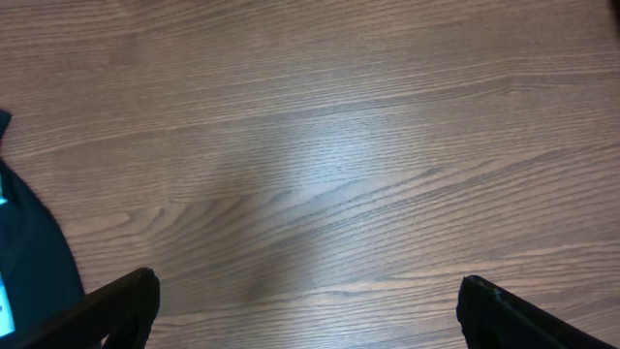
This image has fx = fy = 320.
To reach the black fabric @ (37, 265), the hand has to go left.
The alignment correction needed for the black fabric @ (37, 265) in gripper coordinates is 30.2 cm to the left and 16.7 cm down.
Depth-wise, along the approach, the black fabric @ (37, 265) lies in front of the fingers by 19.3 cm.
